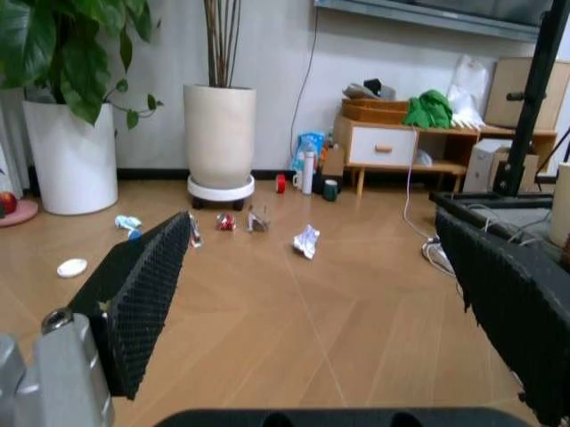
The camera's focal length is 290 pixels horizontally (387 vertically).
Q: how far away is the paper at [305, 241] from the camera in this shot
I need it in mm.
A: 1303 mm
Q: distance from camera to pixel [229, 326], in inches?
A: 35.1 in
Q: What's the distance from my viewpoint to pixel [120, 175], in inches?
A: 74.5 in
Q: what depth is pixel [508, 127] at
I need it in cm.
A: 229.0 cm
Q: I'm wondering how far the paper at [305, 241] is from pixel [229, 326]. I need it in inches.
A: 20.6 in
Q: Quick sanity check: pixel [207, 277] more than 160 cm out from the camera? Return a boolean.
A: false
